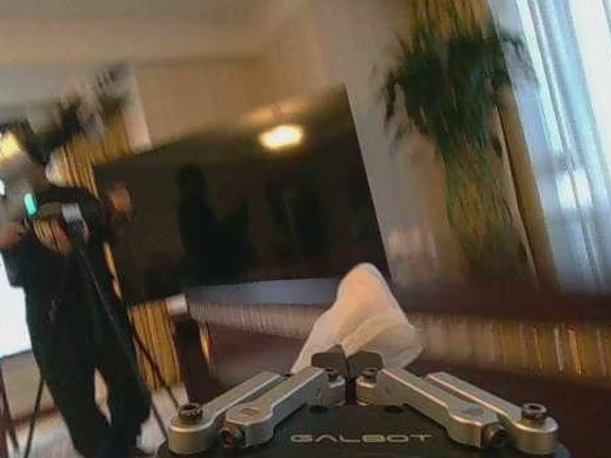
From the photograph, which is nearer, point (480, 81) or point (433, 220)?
point (480, 81)

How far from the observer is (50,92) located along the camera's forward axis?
3.366 metres

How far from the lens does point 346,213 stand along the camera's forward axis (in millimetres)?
2732

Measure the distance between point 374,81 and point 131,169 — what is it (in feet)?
4.920

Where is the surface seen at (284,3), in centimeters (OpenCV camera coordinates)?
(-12.1, -133.8, 306.3)

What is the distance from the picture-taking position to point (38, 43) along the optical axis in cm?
297.7

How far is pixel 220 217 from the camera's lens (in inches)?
112.34

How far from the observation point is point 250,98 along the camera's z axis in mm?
3628

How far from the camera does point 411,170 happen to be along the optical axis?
3115mm

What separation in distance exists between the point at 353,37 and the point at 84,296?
6.704 feet

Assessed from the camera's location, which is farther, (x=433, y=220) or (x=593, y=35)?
(x=433, y=220)

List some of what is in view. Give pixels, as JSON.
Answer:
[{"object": "tripod", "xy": [109, 287]}]

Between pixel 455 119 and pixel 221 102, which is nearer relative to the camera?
pixel 455 119

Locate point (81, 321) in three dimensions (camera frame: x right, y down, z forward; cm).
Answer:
(-96.0, 39.7, 220.9)

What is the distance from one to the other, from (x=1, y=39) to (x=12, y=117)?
0.763 m

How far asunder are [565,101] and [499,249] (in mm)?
936

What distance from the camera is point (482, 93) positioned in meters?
2.174

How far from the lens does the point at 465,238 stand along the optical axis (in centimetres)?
227.9
